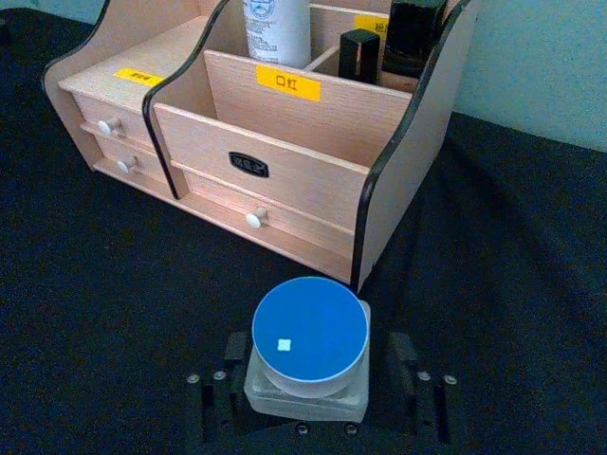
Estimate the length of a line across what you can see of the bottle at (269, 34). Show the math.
True size ≈ 4.2 cm
Edges: (247, 34), (309, 34)
Size in pixels = 309 - 247 = 62 px
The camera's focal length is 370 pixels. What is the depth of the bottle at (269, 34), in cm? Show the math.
Distance from the camera = focal length * true size / size in pixels = 370 * 4.2 / 62 = 25.1 cm
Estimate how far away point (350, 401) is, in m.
0.151
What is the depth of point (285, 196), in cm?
23.8
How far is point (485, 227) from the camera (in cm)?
27.7
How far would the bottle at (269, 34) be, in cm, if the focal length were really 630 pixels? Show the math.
Distance from the camera = focal length * true size / size in pixels = 630 * 4.2 / 62 = 42.7 cm
